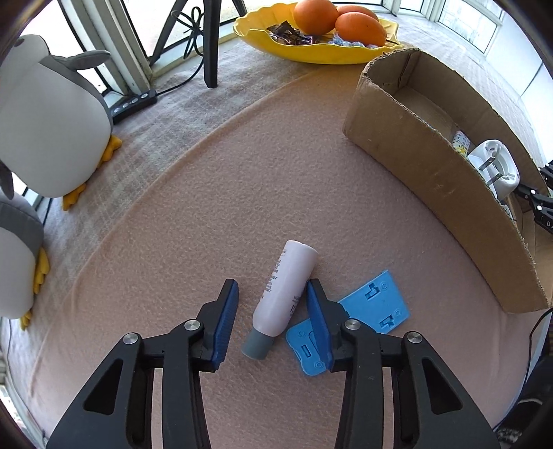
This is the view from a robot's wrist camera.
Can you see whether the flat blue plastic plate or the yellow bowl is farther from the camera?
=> yellow bowl
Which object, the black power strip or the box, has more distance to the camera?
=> black power strip
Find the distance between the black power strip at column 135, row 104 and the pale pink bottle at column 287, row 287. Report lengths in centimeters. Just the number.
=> 26.1
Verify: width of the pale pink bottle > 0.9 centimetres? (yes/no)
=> Yes.
